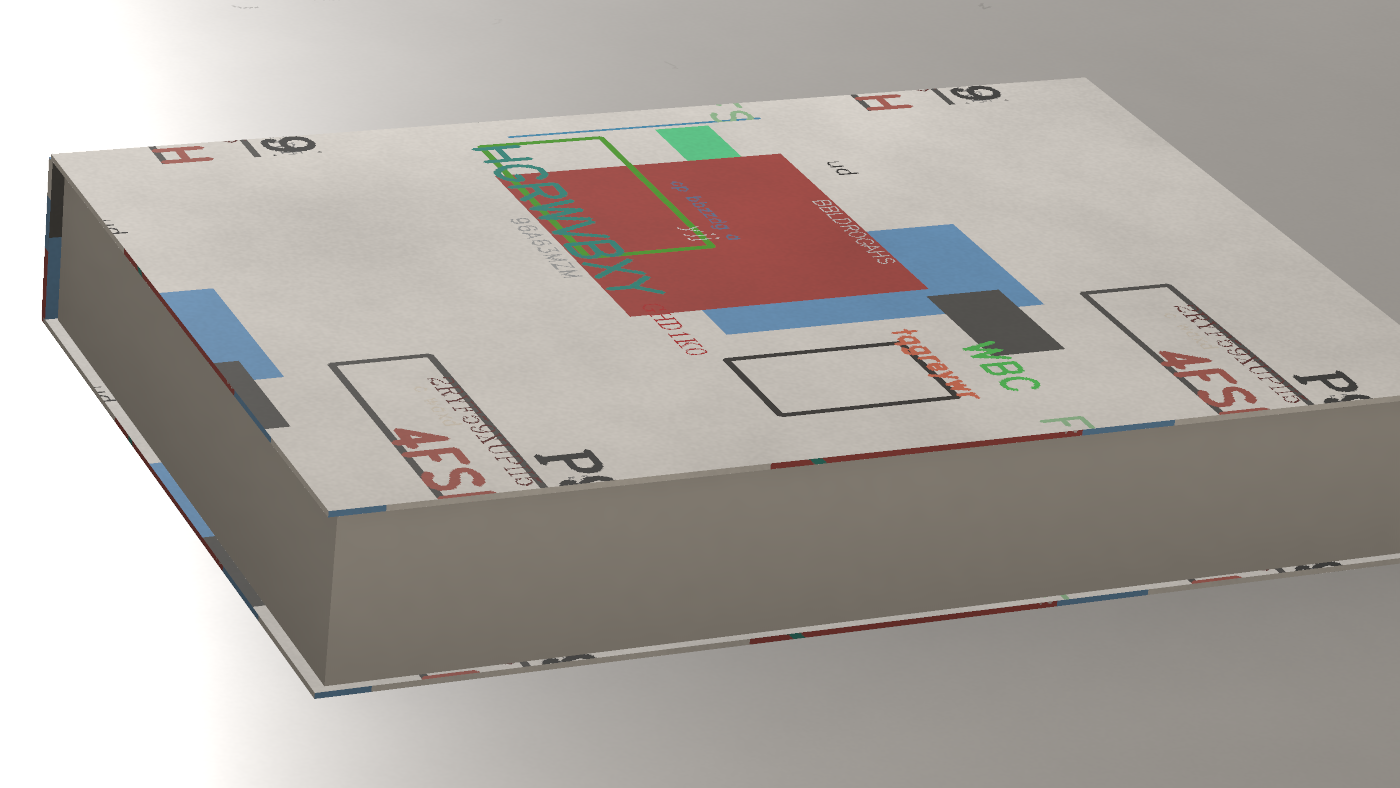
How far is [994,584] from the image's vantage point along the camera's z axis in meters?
0.73

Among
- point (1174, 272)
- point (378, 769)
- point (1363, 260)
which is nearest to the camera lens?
point (378, 769)

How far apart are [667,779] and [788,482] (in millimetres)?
54

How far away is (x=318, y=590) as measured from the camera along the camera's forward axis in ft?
2.27

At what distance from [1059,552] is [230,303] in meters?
0.13

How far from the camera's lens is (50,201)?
786 millimetres

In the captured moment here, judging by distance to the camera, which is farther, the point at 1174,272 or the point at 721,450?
the point at 1174,272

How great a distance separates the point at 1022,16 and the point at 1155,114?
0.05 m

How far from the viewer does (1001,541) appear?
0.73m

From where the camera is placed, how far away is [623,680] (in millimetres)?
705

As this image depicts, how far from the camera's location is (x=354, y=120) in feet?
2.92

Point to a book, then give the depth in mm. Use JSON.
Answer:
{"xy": [718, 374], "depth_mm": 732}

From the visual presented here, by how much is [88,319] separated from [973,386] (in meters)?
0.15

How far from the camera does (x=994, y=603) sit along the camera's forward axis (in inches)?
29.00

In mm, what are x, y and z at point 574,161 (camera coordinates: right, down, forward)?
(-21, -39, 802)

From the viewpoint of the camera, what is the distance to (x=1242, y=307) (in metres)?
0.78

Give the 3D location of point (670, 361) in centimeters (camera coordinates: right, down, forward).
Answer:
(-0.4, -0.5, 73.4)
